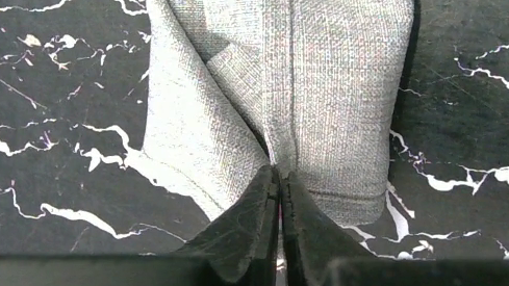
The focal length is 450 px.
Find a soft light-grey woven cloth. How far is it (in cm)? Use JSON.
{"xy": [280, 9], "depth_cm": 15.3}
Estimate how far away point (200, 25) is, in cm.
16.4
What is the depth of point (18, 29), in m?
0.21
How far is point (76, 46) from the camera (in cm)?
20.2
